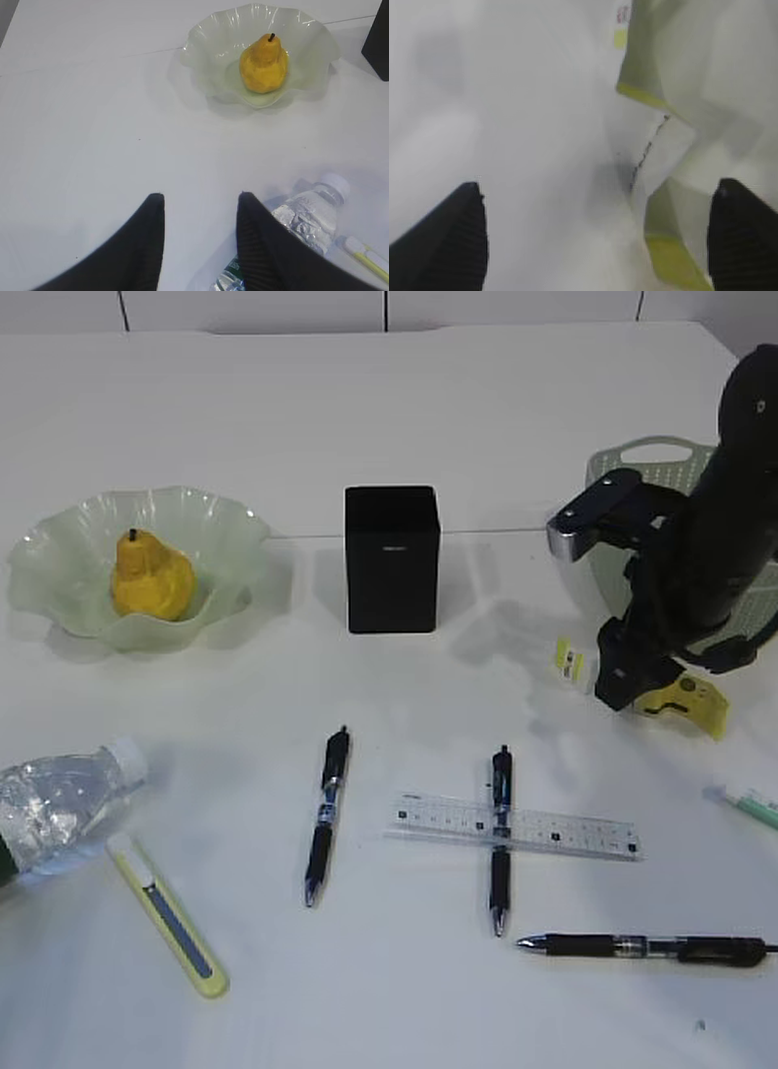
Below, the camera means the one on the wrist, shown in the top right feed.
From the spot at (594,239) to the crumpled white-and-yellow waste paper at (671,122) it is 48 millimetres.
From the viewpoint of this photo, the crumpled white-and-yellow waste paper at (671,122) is 160 millimetres away.
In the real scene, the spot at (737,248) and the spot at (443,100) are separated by 102 millimetres, point to point.
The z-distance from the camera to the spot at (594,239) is 168 millimetres.
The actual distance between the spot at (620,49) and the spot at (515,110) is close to 40 millimetres.
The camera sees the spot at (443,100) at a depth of 157 millimetres.
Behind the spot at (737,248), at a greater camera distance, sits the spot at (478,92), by 54 millimetres.
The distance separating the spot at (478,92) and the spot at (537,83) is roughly 19 millimetres.
